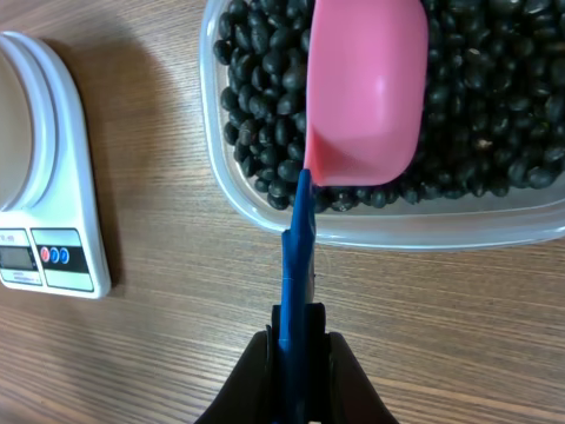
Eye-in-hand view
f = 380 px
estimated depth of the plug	plug not found
